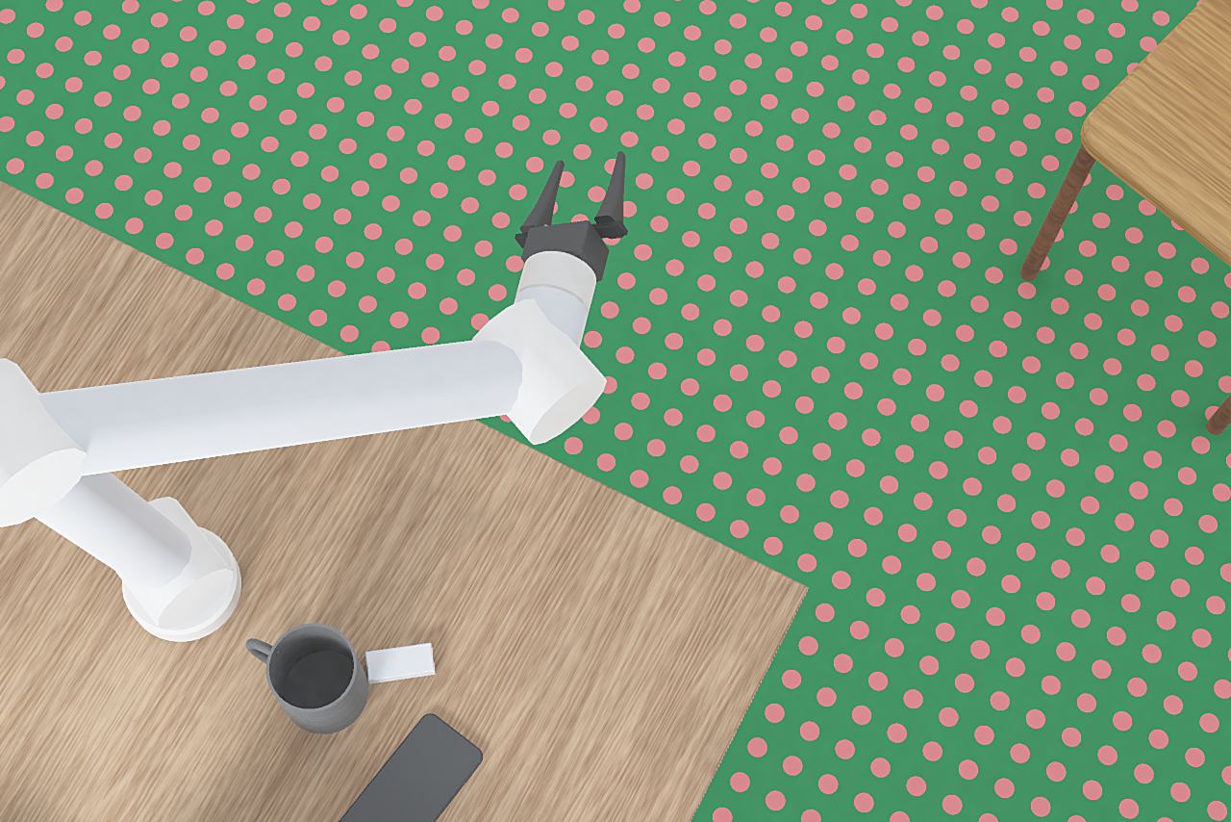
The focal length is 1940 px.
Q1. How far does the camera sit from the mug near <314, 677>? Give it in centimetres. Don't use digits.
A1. one hundred ninety-eight centimetres

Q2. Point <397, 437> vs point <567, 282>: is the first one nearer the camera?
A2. nope

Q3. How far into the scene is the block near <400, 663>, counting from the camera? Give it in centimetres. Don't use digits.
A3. one hundred ninety-seven centimetres

